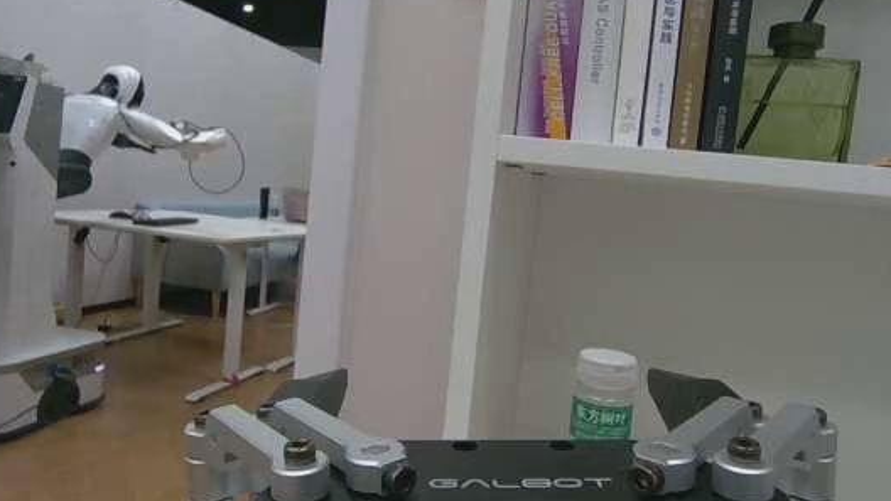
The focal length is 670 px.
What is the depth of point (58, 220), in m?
3.014
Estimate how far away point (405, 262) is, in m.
0.736
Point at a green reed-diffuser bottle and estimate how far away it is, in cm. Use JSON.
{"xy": [805, 118], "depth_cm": 51.3}
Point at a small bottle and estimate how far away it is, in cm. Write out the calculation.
Pixel: (606, 373)
Edges: (574, 392), (635, 399)
Apparent span = √((635 − 574)² + (399 − 392)²) = 61 px
True span ≈ 4.0 cm
Depth = focal length × true span / apparent span = 670 × 4.0 / 61 = 43.9 cm
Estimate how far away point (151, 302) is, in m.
3.748
